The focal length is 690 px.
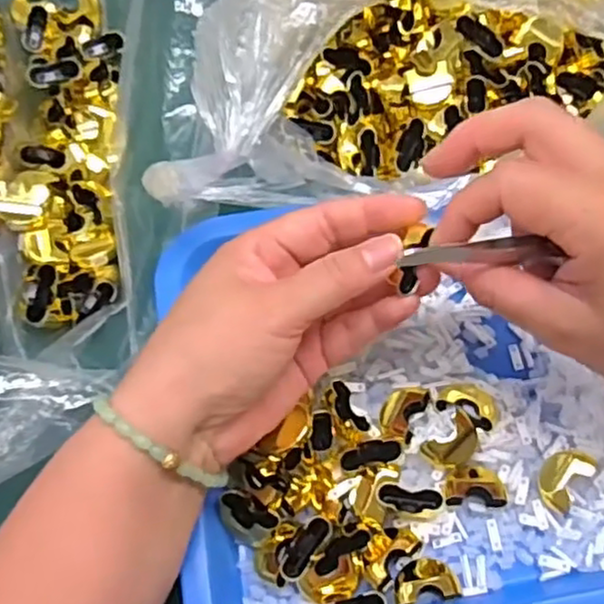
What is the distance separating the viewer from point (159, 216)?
391 mm

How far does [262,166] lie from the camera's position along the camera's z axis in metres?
0.39

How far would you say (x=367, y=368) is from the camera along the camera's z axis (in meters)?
0.34

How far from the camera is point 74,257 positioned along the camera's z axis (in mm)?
385

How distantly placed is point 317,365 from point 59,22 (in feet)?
0.95

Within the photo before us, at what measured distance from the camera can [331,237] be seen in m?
0.30

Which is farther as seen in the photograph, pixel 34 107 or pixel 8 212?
pixel 34 107

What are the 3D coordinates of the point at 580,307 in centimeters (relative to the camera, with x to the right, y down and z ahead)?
(10.4, 0.3, 24.7)

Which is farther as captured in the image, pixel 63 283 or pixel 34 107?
pixel 34 107

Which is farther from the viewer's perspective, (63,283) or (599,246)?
(63,283)

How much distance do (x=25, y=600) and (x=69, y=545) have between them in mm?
23

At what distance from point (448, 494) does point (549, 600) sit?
0.07 m

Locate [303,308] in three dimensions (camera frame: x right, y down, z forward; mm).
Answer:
(2, 5, 273)

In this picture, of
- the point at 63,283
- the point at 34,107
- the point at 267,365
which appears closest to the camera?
the point at 267,365

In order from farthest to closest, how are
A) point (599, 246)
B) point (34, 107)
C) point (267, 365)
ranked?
point (34, 107) → point (267, 365) → point (599, 246)

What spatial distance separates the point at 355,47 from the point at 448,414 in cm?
20.3

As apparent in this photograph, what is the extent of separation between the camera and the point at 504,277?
0.856ft

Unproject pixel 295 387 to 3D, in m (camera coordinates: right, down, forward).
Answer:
(-0.001, 0.040, 0.306)

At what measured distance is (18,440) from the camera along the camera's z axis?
321mm

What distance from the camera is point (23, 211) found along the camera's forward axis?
0.38 metres

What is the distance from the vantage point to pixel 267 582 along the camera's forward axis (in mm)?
305

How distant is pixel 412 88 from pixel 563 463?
210 mm

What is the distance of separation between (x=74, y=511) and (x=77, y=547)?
13mm
